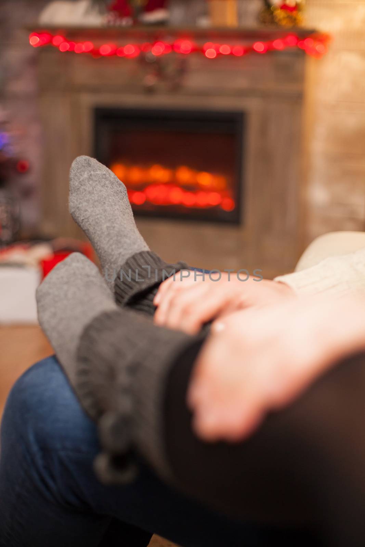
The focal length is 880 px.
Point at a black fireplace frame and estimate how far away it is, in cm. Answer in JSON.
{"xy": [171, 118], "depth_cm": 368.4}
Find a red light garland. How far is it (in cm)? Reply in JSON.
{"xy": [184, 47], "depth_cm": 353.2}
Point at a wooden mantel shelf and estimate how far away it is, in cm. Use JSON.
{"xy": [175, 31], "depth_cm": 349.5}
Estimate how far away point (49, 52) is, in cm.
373.0
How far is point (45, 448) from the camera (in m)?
1.685
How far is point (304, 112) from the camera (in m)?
3.460
